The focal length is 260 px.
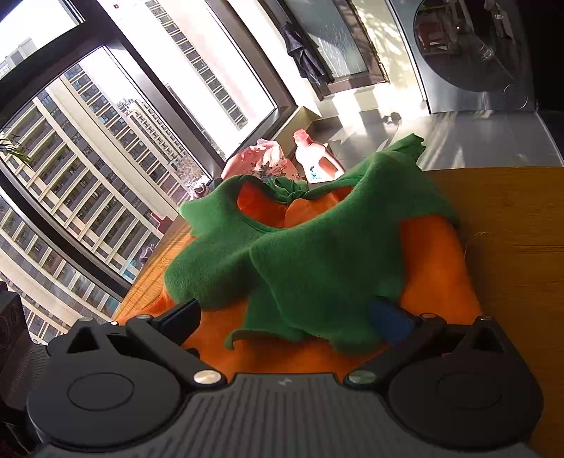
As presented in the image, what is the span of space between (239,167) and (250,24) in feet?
3.63

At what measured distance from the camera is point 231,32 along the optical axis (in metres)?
1.27

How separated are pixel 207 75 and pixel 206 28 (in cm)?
36.4

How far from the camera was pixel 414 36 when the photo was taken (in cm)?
86.7

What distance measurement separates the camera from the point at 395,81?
120.1 cm

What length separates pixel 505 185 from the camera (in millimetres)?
157

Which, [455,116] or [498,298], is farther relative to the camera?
[455,116]

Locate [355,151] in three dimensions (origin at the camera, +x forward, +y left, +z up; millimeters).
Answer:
(1337, -372, 492)

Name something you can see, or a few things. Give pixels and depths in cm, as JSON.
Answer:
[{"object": "pinkish bottle", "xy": [311, 158], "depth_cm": 104.7}]

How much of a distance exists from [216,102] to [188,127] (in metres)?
0.48

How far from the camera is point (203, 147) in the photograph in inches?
45.84

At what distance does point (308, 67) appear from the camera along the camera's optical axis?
1.33 metres

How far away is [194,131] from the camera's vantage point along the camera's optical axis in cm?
111.3

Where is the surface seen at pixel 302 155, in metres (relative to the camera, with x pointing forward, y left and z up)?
(1.062, -0.064, 0.362)

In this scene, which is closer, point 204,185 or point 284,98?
point 204,185

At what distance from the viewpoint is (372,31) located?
3.308ft

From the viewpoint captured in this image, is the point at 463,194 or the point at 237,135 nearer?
the point at 463,194

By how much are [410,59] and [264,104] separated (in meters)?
1.05
